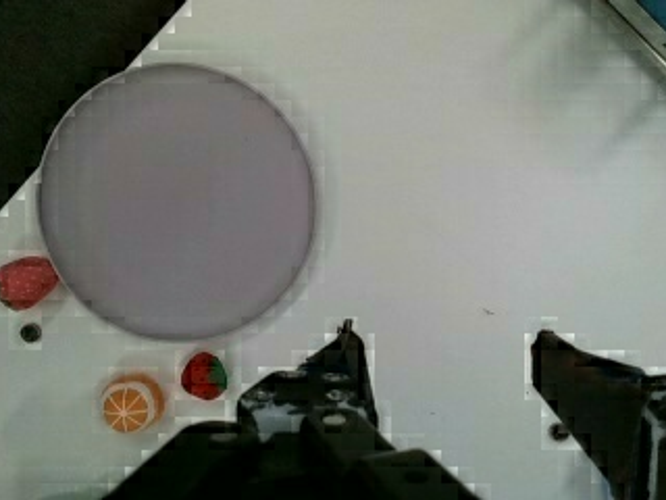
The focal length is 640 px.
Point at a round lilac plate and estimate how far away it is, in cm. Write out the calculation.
Location: (175, 196)
Edge pixels: (176, 63), (176, 338)
Apparent size = 338 - 63 = 275 px
Actual size: about 22.8 cm
Distance = focal length * actual size / apparent size = 640 * 22.8 / 275 = 53.1 cm
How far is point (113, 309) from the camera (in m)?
0.54
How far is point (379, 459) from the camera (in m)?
0.09
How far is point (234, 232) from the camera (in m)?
0.54
